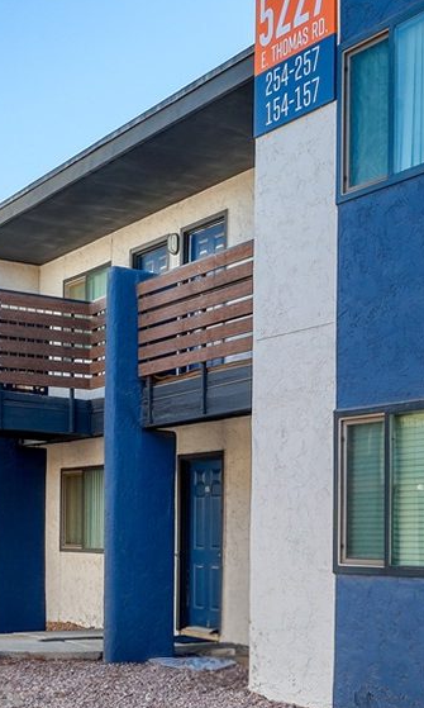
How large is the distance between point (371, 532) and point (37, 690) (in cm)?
337

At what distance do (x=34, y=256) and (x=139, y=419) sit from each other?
20.4 ft

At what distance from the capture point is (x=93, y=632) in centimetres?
1456

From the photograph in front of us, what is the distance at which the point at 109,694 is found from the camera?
997 centimetres

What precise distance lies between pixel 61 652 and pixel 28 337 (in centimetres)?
334

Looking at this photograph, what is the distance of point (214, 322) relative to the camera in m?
10.9

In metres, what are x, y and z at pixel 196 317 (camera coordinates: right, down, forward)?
(-0.14, -0.35, 11.20)

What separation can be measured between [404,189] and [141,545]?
4.95 m

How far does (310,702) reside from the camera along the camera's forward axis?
9.22m

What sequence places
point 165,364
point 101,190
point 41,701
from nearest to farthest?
point 41,701, point 165,364, point 101,190

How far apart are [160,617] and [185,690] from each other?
70.8 inches

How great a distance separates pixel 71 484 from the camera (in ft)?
54.9

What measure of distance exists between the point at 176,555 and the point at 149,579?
2236mm

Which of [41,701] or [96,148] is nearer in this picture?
[41,701]

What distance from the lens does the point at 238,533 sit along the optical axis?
1280 cm

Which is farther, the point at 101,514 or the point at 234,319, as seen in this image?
the point at 101,514

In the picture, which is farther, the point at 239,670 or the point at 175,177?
the point at 175,177

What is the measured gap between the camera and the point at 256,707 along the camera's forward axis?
935cm

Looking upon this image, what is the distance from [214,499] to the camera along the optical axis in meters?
13.5

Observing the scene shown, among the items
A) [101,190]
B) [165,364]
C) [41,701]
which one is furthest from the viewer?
[101,190]

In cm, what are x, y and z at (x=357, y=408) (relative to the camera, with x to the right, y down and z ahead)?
(109, 41, 891)

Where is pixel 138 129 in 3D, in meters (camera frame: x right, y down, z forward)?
(-0.76, -2.32, 12.16)

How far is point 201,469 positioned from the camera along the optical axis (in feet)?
45.3
